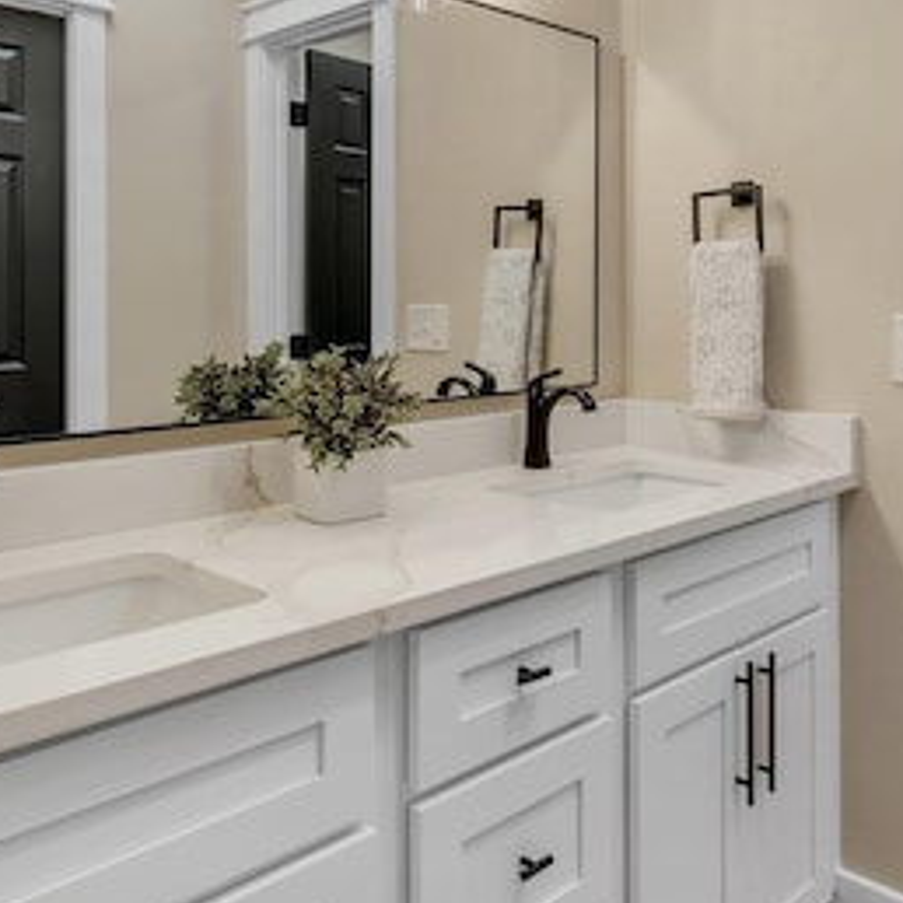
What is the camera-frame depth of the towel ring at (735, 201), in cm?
210.1
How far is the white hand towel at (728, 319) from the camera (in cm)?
202.9
